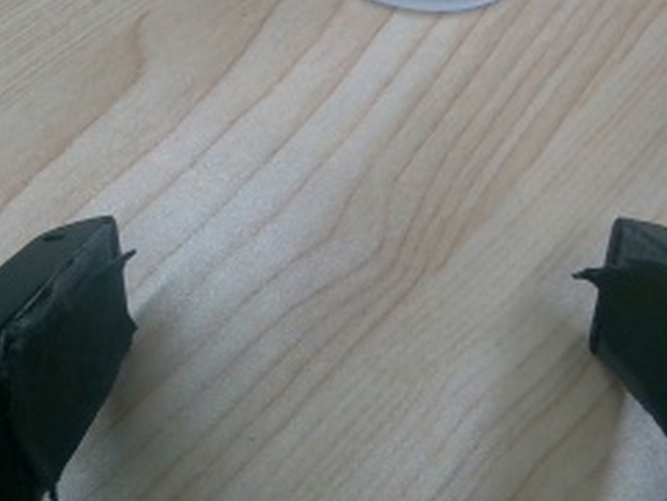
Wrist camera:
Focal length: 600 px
Q1. Report the depth value at the surface at <377, 103>.
A1. Close to 0.124m.

Q2. Report the depth value at the surface at <247, 73>.
A2. Close to 0.127m.

Q3. Report the depth value at the surface at <549, 480>.
A3. Close to 0.094m.

Q4. Report the depth value at the surface at <563, 355>.
A4. Close to 0.103m.

Q5. Report the depth value at the surface at <314, 89>.
A5. Close to 0.125m.

Q6. Report the depth value at the surface at <195, 366>.
A6. Close to 0.100m.

Q7. Need depth of the surface at <375, 297> from the camera.
A7. Maybe 0.106m.

